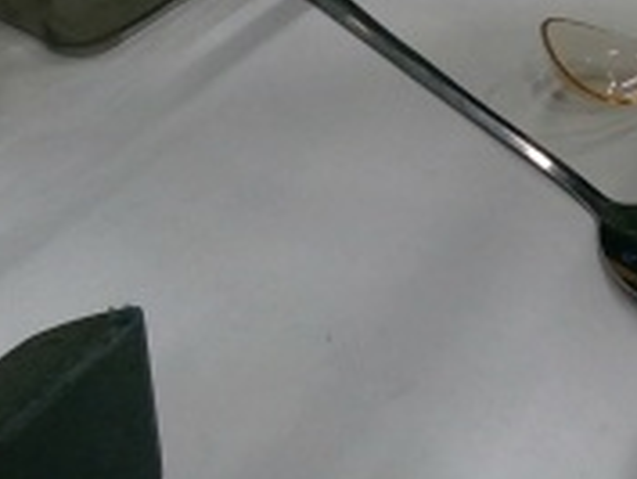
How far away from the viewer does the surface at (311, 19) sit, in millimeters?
225 mm.
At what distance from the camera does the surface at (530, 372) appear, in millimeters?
149 mm.
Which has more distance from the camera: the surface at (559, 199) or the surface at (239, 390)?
The surface at (559, 199).
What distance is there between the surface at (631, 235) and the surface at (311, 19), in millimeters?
112 mm.
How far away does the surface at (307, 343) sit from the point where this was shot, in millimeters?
156 mm.
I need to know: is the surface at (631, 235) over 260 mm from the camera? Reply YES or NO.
NO.
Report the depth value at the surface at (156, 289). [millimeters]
166 mm.
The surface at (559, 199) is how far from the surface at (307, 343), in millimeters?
70 mm.
